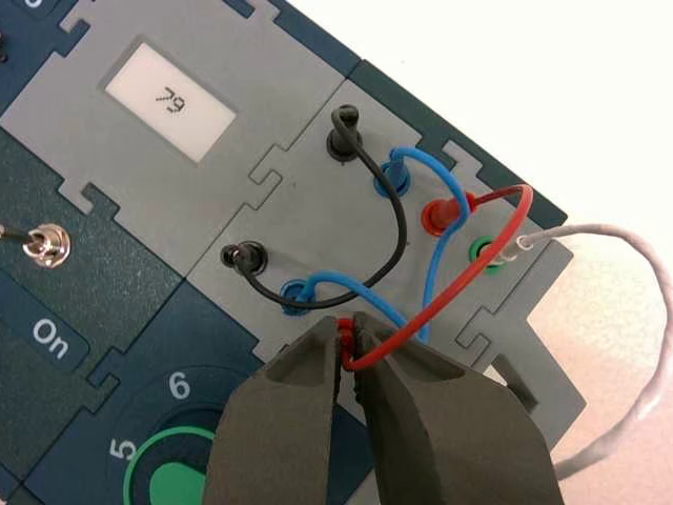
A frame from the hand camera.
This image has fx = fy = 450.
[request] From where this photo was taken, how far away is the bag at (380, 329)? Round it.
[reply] I can't tell, because I don't see any bag.
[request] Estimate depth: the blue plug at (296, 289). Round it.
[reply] about 17 centimeters
